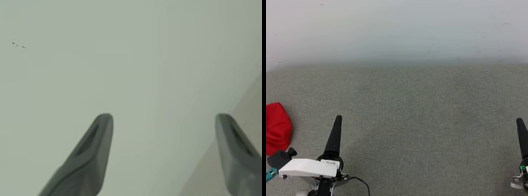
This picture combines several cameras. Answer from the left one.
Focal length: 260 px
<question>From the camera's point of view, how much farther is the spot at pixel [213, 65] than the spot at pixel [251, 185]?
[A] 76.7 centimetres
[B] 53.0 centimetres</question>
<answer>B</answer>
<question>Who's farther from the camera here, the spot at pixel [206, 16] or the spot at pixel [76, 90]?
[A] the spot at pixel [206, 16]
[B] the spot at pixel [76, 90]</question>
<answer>B</answer>
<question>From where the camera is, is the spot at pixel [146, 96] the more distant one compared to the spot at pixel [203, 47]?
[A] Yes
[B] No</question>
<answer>A</answer>
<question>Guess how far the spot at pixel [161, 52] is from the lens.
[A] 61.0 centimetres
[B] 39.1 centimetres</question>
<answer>A</answer>
